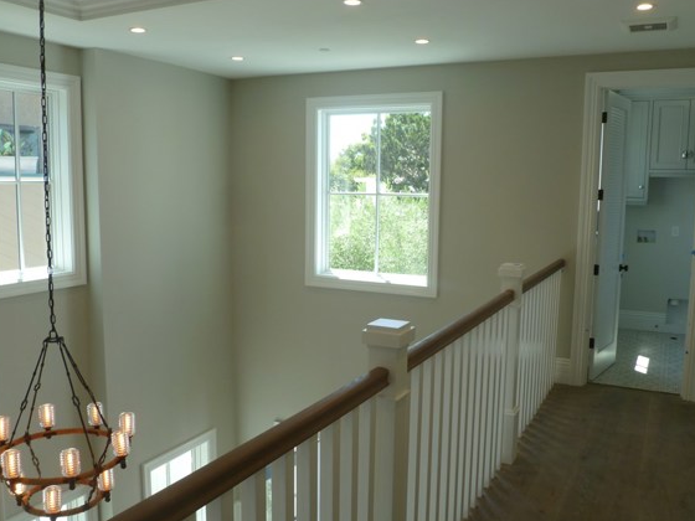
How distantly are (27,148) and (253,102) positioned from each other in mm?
2288

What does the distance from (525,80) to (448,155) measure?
0.87 meters

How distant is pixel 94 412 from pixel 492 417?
2097mm

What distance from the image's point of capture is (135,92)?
5.45 m

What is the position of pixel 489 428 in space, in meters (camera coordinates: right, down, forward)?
(0.71, 0.84, 3.28)

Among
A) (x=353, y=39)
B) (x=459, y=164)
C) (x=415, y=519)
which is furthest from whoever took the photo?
(x=459, y=164)

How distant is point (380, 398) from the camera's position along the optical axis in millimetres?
2080

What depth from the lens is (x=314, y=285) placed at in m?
6.41

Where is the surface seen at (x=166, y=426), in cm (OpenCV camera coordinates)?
(-166, 153, 601)

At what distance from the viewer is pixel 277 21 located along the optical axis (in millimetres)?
4192

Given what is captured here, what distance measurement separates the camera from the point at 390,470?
2120 mm

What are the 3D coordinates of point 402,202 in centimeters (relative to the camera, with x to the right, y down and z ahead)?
(51, -53, 611)

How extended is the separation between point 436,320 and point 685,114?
10.2 ft

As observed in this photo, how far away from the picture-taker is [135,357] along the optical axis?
18.5 ft

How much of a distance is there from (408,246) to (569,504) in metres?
3.27

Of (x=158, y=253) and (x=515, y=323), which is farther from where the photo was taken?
(x=158, y=253)

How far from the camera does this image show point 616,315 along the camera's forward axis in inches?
227

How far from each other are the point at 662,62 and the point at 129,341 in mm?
4722

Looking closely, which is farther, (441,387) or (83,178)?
(83,178)

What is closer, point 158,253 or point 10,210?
point 10,210

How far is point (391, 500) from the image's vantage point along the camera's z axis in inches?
83.6

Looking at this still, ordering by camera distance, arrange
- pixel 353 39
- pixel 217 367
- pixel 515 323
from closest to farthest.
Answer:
pixel 515 323 → pixel 353 39 → pixel 217 367

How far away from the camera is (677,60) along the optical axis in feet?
15.8
